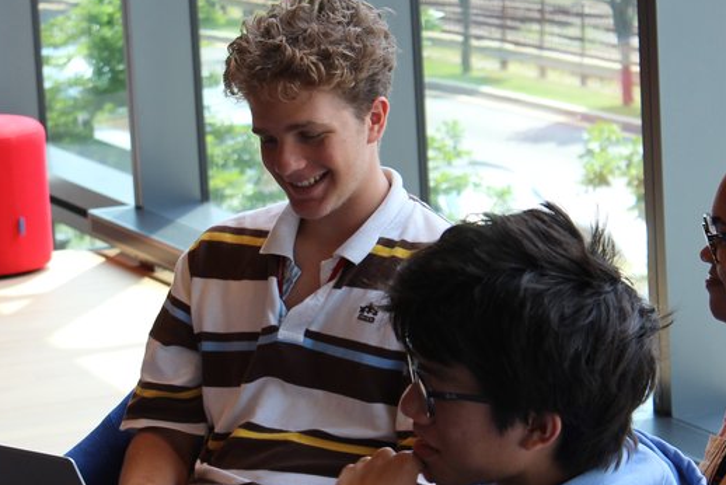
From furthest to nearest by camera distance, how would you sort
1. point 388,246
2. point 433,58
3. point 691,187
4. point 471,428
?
point 433,58 > point 691,187 > point 388,246 > point 471,428

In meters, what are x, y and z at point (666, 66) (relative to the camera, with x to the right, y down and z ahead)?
(0.72, -0.42, 3.94)

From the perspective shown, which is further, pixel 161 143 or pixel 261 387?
pixel 161 143

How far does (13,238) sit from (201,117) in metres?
1.05

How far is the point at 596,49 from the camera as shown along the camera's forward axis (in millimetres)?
4489

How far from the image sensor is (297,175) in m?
2.51

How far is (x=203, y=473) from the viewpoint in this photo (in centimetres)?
258

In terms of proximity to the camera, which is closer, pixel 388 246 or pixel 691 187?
pixel 388 246

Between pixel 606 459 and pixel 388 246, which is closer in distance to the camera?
pixel 606 459

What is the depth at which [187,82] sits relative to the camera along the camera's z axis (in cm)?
759

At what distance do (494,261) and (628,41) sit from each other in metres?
2.82

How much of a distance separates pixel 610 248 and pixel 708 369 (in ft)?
8.50

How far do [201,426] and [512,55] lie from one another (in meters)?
2.51

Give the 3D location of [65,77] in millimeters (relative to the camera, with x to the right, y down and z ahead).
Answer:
(-1627, -899, 9089)

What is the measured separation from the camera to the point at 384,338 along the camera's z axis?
2.48 meters

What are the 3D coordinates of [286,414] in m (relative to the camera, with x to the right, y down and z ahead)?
(-0.12, 0.26, 2.52)

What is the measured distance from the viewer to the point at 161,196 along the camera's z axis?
767 cm

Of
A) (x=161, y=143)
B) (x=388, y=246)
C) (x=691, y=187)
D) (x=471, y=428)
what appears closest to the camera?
(x=471, y=428)

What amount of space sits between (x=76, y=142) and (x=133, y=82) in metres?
1.71

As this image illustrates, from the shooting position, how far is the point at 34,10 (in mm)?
9468

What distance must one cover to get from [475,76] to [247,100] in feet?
9.08

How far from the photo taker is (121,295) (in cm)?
691

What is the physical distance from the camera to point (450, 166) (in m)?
5.59
